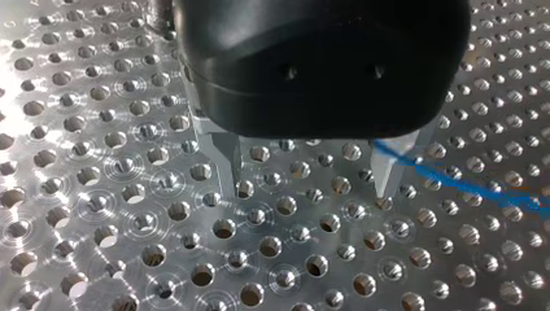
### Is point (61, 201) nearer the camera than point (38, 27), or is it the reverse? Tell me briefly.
Point (61, 201).

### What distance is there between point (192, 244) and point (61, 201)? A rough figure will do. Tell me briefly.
approx 5 cm

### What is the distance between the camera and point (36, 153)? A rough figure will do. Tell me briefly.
17 cm, roughly.

